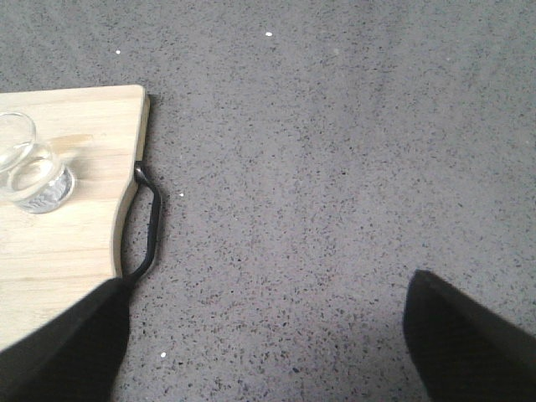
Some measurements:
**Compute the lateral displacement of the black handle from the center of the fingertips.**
left: 10.0cm

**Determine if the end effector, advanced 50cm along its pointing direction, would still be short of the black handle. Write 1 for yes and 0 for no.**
0

